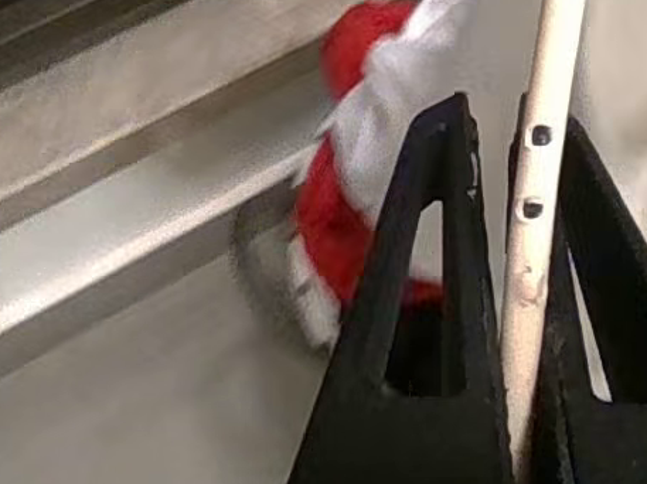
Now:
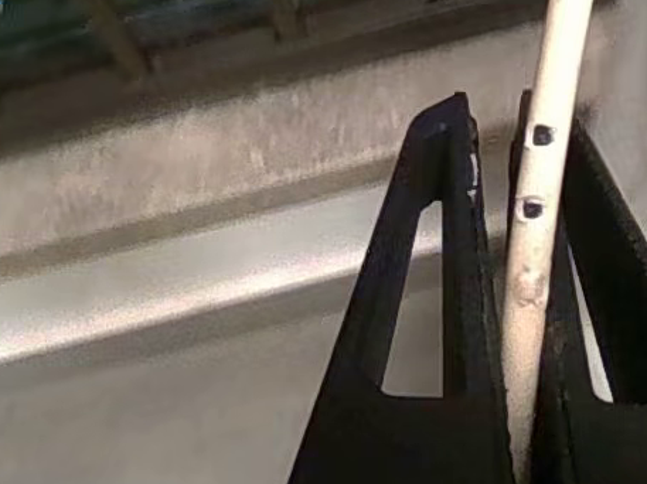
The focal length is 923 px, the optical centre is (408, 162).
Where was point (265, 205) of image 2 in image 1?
[1, 223]
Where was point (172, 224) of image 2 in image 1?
out of view
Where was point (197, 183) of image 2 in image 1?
out of view
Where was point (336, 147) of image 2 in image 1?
[62, 144]
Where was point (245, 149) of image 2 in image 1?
out of view
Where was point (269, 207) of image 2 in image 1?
[6, 223]
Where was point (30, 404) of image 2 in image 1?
out of view
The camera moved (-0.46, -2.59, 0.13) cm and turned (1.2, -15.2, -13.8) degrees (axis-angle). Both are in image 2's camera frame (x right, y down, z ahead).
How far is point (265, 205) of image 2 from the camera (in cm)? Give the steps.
Same point in image 1: (1, 223)
Lens distortion: small
Corrected for the turn = (1, 223) rotated by (-1.2, 15.2, 13.8) degrees = (262, 174)
Shift in y = 174 - 205 = -31 px
Pixels from centre = 174 - 162 = 12 px
Depth = (focal length * move down - pixels from centre * move ahead) / shift = (923 * (-2.59) - 12 * 0.13) / (-31) = (-2390.57 - 1.56) / (-31) = -2392.13 / (-31) = 77.2 cm
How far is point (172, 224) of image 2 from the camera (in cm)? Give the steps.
Same point in image 1: out of view, so can't triangulate
Estimated depth: about 74.6 cm
